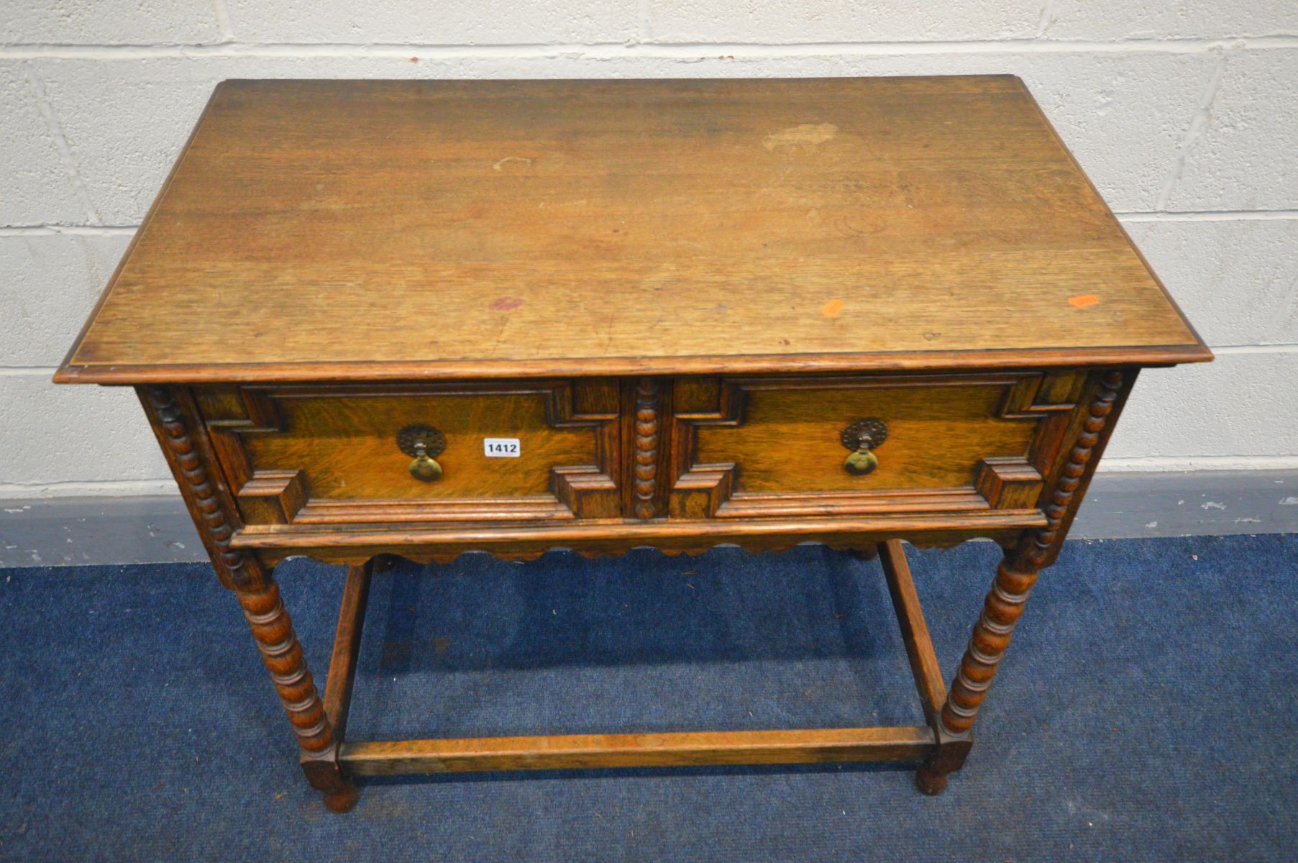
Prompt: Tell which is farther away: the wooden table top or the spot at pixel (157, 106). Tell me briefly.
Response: The spot at pixel (157, 106) is farther.

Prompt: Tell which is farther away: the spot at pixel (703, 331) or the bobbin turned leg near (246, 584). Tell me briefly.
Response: The bobbin turned leg near (246, 584) is farther.

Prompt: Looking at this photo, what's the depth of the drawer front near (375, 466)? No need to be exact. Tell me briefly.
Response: Approximately 112 cm.

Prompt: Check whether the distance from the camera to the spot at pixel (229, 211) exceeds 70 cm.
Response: yep

